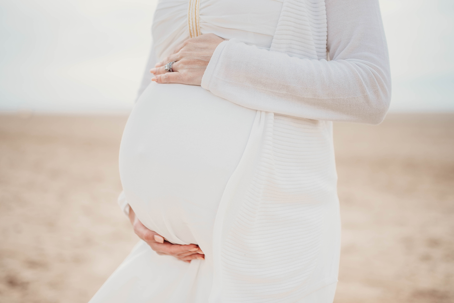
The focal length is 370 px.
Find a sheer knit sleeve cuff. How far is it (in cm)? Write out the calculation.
Position in the image: (213, 65)
Edge pixels: (203, 87), (226, 40)
Size in pixels = √((226 - 203)² + (87 - 40)²) = 52 px
True size ≈ 9.5 cm
Distance = focal length × true size / size in pixels = 370 × 9.5 / 52 = 67.6 cm
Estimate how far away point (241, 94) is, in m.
0.655
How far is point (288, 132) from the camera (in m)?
0.673
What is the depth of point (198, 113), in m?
0.682
